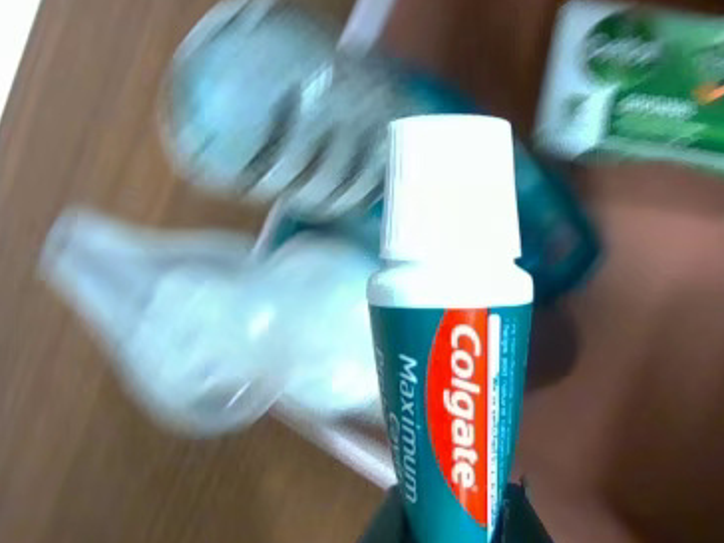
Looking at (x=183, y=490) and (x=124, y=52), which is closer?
(x=183, y=490)

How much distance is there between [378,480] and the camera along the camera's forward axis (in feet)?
0.952

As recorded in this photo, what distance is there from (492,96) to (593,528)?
6.92 inches

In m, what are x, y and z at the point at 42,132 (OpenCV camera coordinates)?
(-0.185, -0.082, 0.414)

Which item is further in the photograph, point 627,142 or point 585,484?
point 585,484

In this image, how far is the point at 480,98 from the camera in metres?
0.272

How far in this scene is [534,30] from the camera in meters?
0.262

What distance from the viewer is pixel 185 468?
34.7 centimetres

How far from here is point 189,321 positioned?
12.3 centimetres

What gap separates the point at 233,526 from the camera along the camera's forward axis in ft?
1.083

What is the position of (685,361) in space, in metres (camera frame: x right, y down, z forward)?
(0.121, 0.033, 0.225)

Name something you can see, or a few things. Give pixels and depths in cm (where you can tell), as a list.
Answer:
- blue bottle (253, 120): 10.6 cm
- green packet (681, 84): 20.4 cm
- clear bottle (191, 329)
- teal Colgate toothpaste tube (450, 361): 7.6 cm

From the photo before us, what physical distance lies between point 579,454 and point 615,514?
26mm

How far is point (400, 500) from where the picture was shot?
3.32 inches

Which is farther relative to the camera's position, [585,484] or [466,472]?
[585,484]

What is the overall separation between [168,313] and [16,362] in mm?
339

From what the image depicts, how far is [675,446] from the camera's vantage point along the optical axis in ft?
0.740
